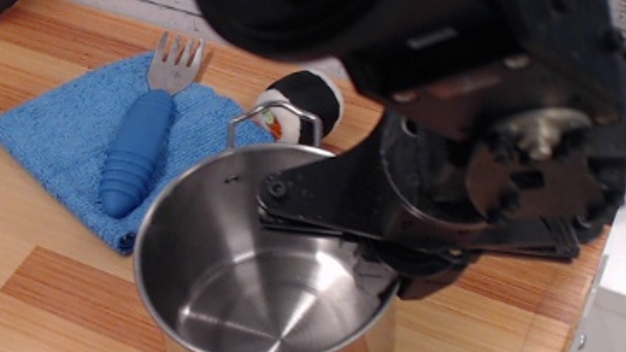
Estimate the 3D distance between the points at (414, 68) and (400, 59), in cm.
0.4
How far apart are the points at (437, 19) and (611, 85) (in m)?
0.042
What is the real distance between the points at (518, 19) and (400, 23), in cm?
1.9
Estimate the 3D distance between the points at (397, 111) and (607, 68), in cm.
3.9
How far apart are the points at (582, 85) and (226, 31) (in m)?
0.071
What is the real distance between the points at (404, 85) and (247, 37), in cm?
4.4
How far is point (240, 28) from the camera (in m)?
0.167
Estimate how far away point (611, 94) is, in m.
0.196
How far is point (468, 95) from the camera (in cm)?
19.2
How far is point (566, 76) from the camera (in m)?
0.187
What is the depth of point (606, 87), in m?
0.192
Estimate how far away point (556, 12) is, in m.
0.181
